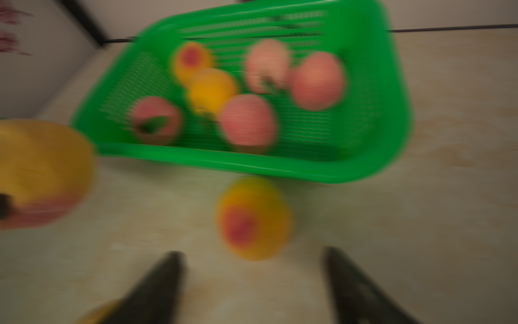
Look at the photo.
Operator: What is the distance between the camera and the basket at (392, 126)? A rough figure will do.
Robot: 15 cm.
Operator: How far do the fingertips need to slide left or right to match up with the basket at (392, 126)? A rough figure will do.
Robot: Right 11 cm.
